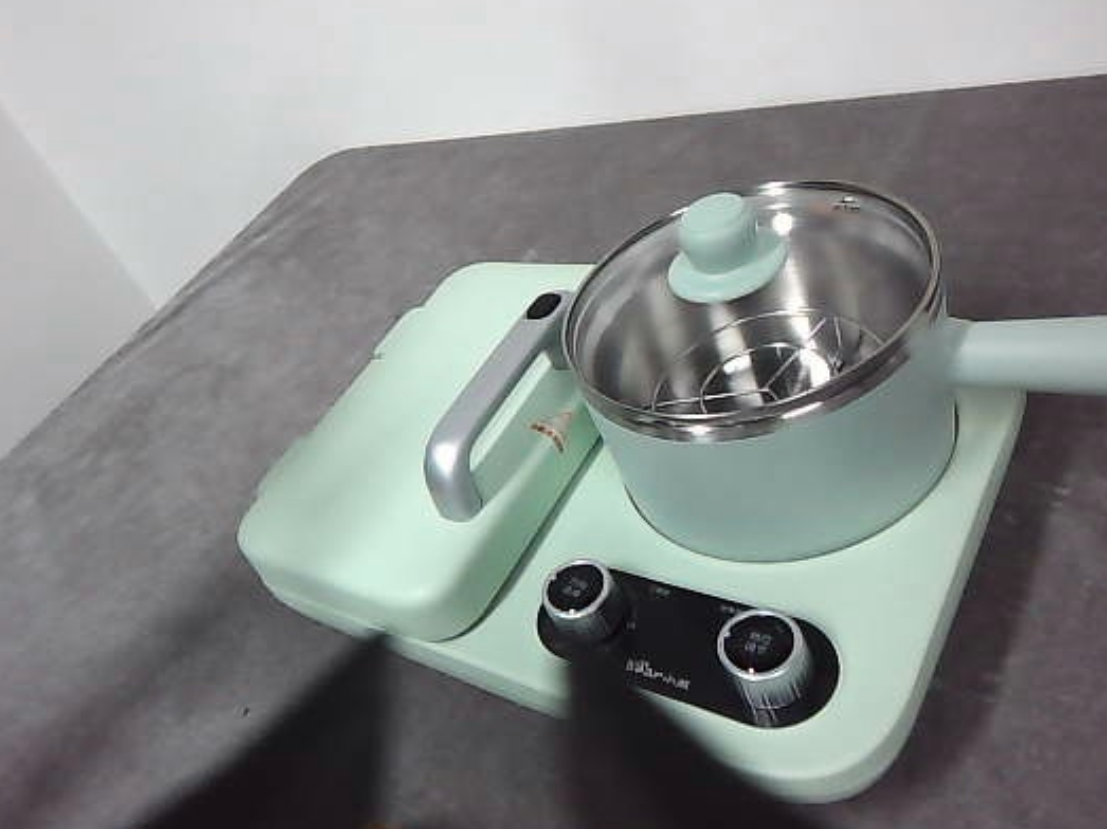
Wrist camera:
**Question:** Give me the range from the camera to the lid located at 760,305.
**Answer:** About 405 millimeters

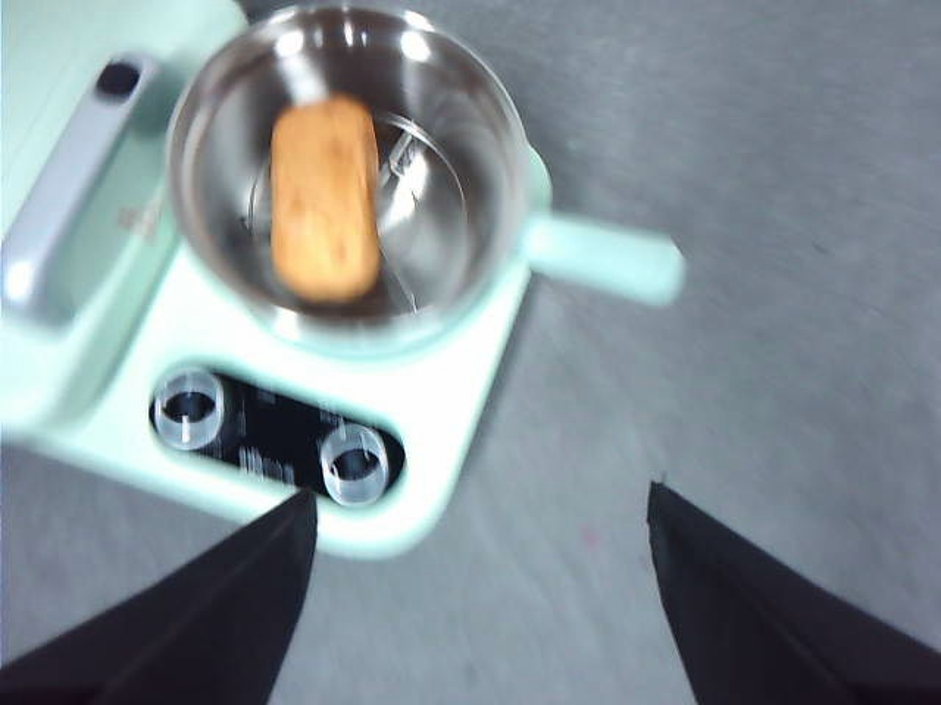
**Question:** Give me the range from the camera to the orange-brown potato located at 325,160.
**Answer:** About 285 millimeters

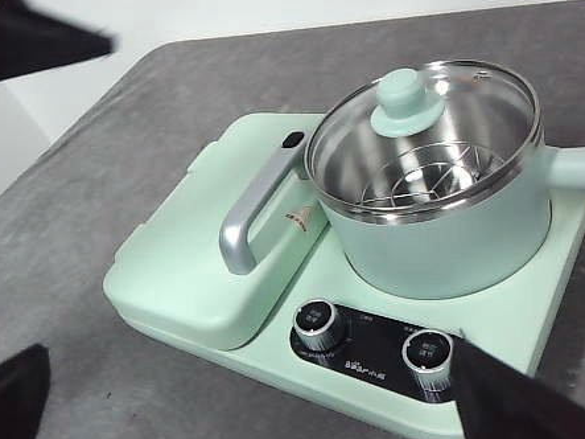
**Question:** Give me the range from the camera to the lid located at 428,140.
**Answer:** About 423 millimeters

